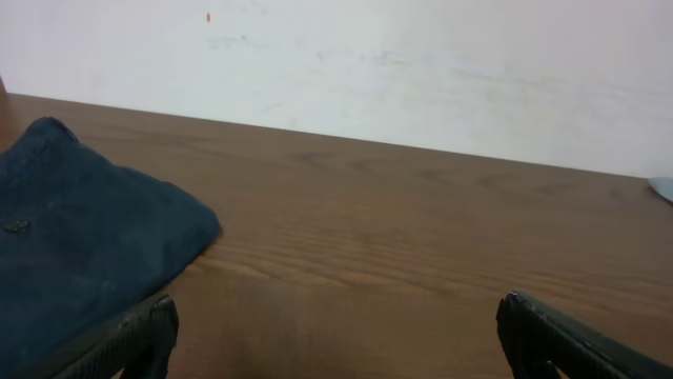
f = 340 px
[INFO] the navy garment at [106, 230] from gripper fingertips: 11 inches.
